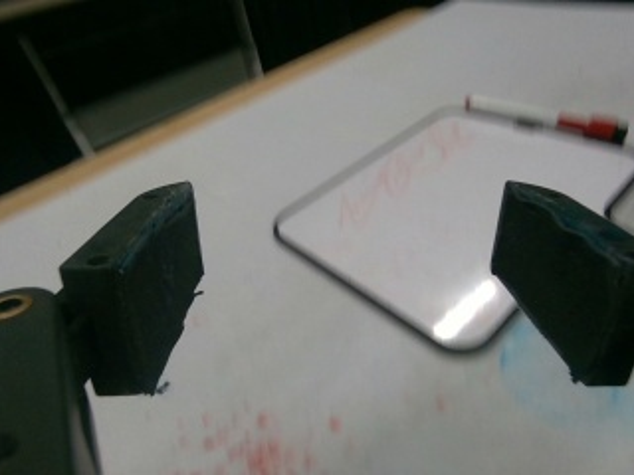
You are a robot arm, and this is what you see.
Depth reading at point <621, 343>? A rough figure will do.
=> 0.08 m
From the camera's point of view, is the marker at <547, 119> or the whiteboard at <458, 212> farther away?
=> the marker
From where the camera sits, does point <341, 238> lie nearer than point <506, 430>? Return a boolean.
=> false
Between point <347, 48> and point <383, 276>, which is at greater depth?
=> point <347, 48>
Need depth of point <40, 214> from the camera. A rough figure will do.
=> 0.37 m
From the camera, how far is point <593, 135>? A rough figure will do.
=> 0.29 m
